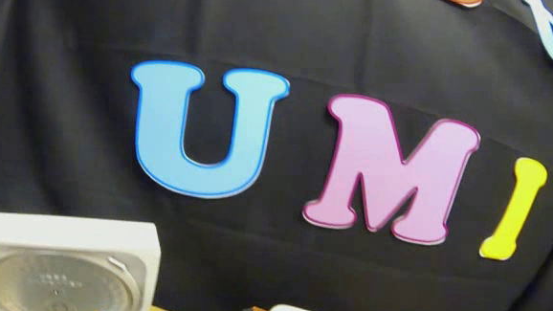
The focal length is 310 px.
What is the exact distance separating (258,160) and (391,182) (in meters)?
0.281

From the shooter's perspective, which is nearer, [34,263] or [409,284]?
[34,263]

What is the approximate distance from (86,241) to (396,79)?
0.600 meters

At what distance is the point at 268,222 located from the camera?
62.6cm

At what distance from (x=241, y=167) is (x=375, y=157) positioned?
27.3cm

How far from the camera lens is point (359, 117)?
58.5 cm

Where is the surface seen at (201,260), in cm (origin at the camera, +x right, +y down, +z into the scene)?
(-15.7, 26.8, 63.2)

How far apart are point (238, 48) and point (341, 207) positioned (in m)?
0.410

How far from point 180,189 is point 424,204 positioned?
0.528 metres

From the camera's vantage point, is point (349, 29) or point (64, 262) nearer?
point (64, 262)

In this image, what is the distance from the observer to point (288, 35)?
1.864ft

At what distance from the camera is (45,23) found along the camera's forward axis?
53.2 centimetres

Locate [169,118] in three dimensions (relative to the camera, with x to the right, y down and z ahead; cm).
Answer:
(-21.5, -8.9, 59.5)

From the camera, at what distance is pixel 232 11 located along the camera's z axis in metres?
0.560

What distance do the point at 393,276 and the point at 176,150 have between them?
58.7 centimetres

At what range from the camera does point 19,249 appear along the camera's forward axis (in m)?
0.207

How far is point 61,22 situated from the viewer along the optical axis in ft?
1.800

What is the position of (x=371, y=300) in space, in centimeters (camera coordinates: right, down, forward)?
(25.8, 37.3, 63.7)

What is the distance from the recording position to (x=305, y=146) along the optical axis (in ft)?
1.981

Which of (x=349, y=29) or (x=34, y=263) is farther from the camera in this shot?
(x=349, y=29)

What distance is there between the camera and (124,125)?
0.595 metres
